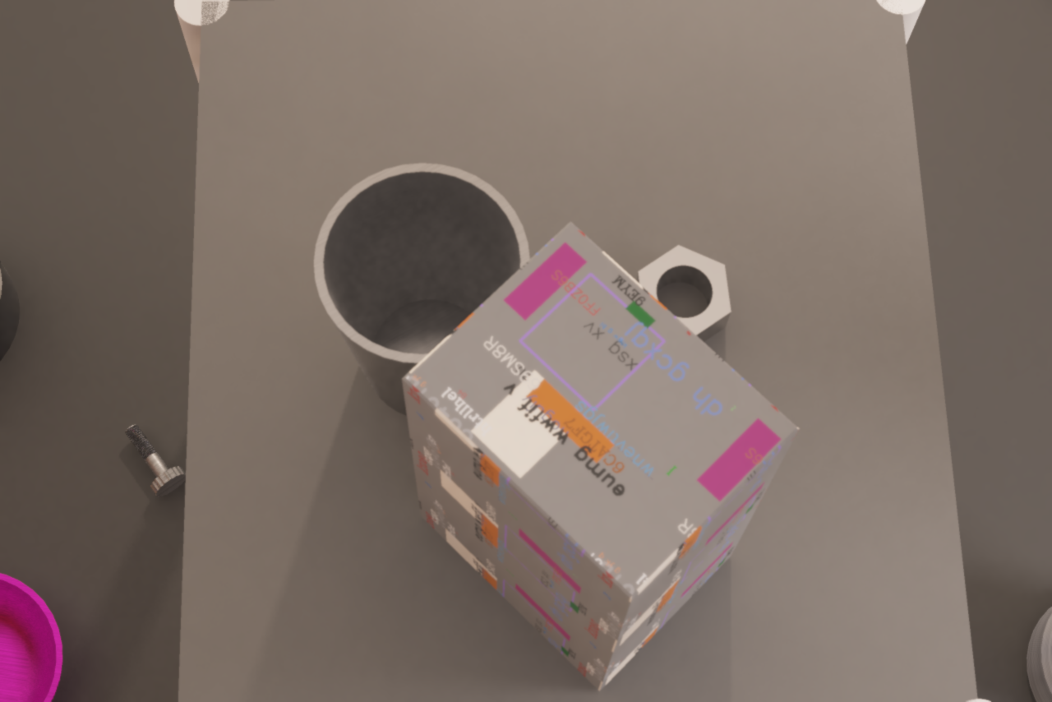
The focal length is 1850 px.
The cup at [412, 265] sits 66.5 centimeters from the camera.
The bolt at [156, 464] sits 97.5 centimeters from the camera.
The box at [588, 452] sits 51.3 centimeters from the camera.
